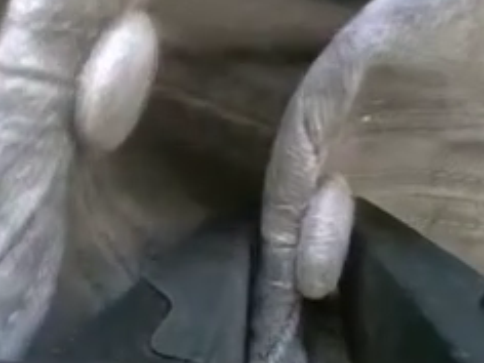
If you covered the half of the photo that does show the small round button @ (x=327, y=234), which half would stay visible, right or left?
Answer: left
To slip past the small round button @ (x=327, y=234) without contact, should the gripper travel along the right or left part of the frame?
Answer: left
